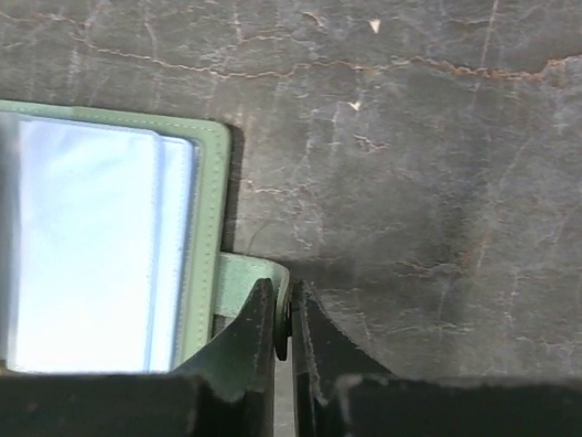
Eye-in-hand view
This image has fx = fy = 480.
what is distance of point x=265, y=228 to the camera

6.2 inches

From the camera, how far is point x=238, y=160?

6.2 inches

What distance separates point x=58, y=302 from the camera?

6.6 inches

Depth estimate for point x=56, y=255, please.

6.6 inches

